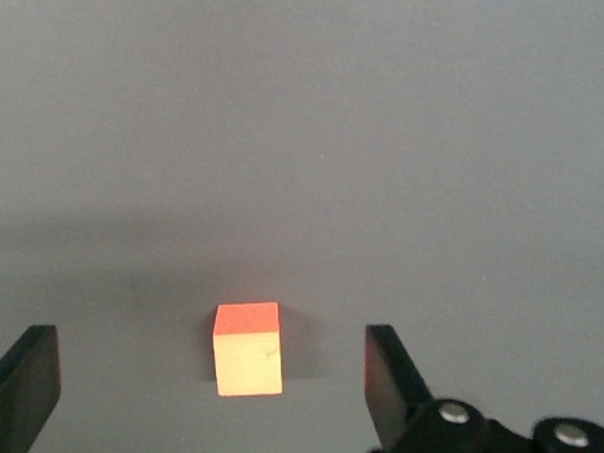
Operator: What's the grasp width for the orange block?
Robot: 0.059 metres
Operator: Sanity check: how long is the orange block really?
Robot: 0.084 metres
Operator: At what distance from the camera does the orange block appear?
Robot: 0.505 metres
